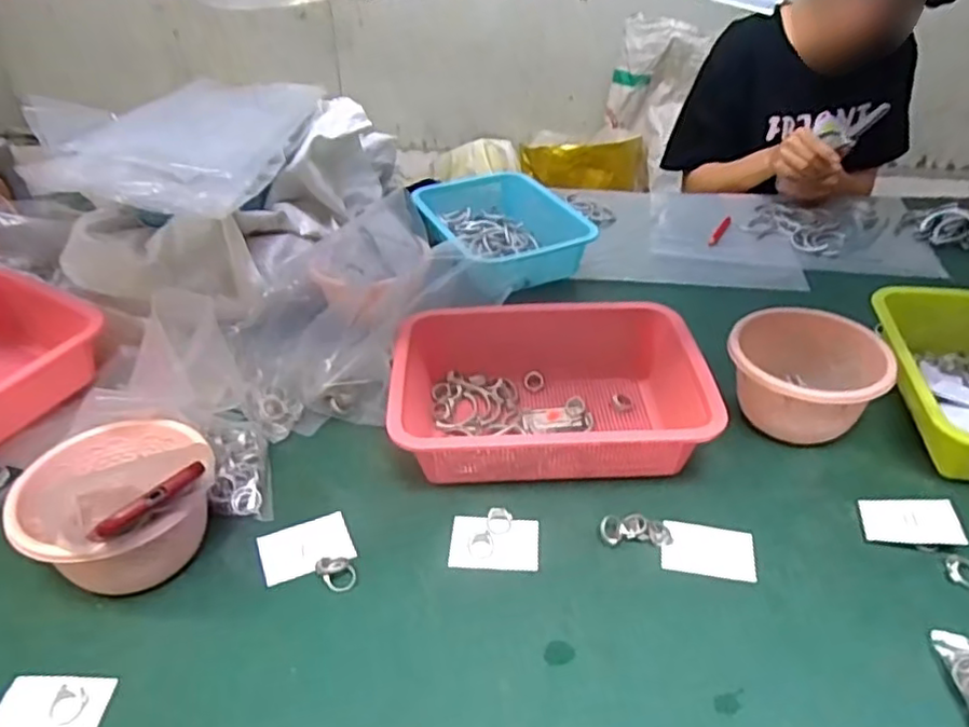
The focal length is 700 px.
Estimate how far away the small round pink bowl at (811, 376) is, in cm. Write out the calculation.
Opposite edges: (736, 376), (897, 376)
Real size ≈ 16.3 cm
Size in pixels = 897 - 736 = 161 px
Distance from the camera = focal length × real size / size in pixels = 700 × 16.3 / 161 = 70.9 cm
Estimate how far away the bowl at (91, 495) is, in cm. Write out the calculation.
Opposite edges: (2, 507), (207, 507)
Real size ≈ 16.7 cm
Size in pixels = 207 - 2 = 205 px
Distance from the camera = focal length × real size / size in pixels = 700 × 16.7 / 205 = 57.0 cm
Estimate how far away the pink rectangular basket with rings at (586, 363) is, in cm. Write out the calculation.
Opposite edges: (385, 414), (724, 401)
Real size ≈ 34.6 cm
Size in pixels = √((724 - 385)² + (414 - 401)²) = 339 px
Distance from the camera = focal length × real size / size in pixels = 700 × 34.6 / 339 = 71.4 cm
